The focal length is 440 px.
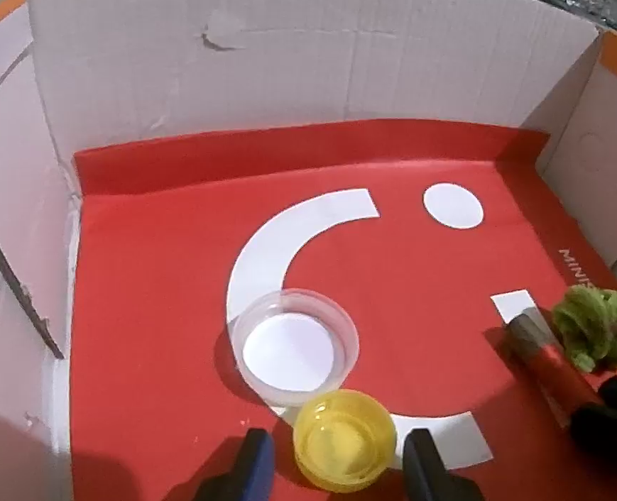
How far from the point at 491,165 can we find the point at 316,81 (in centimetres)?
11.8

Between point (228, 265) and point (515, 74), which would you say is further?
point (515, 74)

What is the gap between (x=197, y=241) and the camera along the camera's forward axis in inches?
7.09

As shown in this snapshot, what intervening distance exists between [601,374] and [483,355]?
0.057m

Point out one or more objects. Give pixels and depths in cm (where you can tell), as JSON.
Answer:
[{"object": "cardboard box", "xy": [309, 74], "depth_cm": 18.6}, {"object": "yellow cup", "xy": [344, 441], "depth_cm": 11.8}, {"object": "toy", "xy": [603, 324], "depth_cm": 13.7}, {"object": "clear lid", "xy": [295, 349]}, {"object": "spool", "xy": [546, 365], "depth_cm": 14.1}]

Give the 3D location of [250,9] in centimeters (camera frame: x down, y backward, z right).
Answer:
(-10.0, -15.8, -2.5)

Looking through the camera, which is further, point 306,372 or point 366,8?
point 366,8

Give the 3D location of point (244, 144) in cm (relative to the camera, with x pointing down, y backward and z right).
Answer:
(-5.0, -19.8, -3.0)

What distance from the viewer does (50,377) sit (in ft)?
0.421

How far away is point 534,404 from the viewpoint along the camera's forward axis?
5.52 inches

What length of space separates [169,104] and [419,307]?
13.7 cm

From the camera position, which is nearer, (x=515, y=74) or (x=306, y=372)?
(x=306, y=372)

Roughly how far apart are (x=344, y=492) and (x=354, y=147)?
0.531 ft

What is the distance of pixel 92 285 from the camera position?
160 millimetres

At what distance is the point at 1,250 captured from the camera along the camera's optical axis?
10.3 cm

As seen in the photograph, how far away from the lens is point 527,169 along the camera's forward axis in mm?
243

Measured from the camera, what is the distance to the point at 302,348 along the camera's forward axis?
14.9 centimetres

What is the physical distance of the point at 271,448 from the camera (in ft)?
0.364
